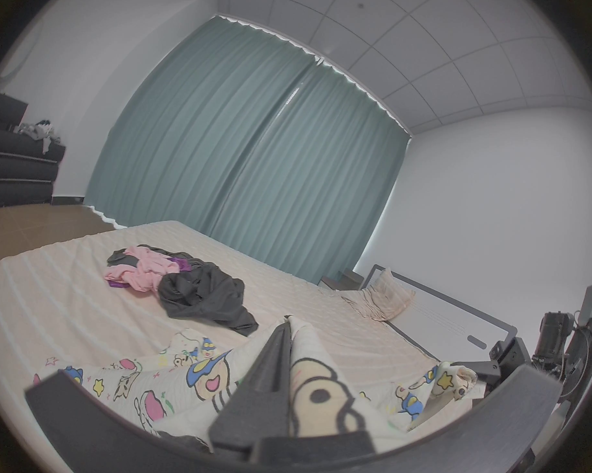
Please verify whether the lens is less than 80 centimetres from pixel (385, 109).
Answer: no
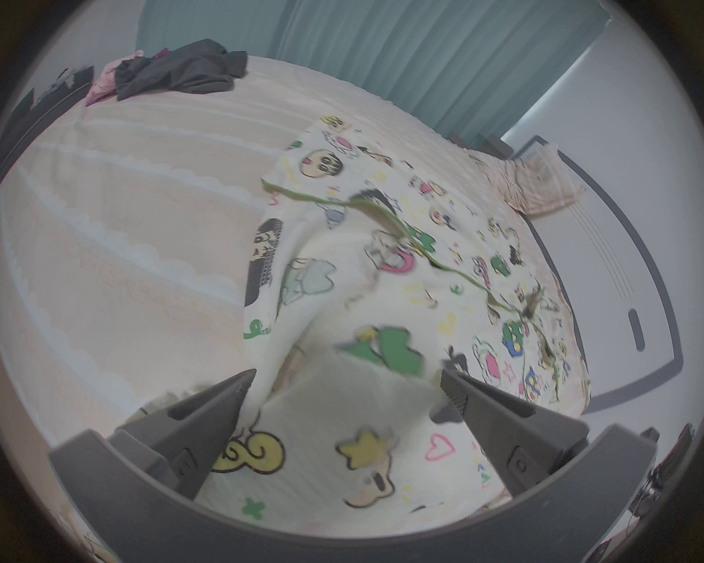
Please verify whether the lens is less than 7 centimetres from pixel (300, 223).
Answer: no
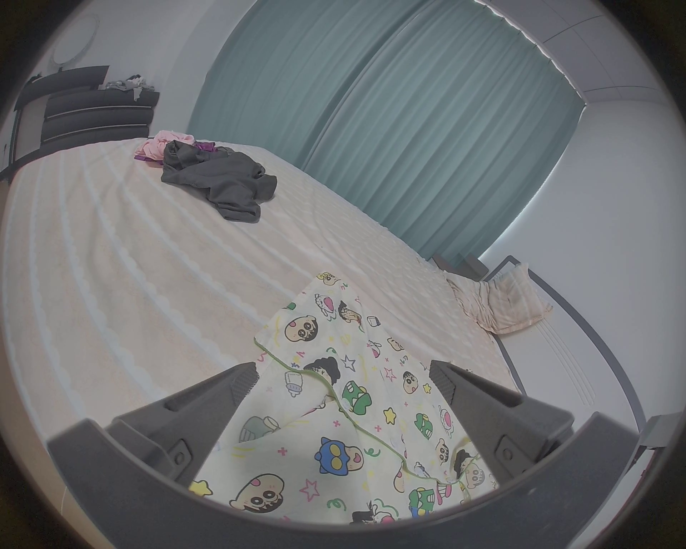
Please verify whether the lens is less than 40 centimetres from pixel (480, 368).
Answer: no
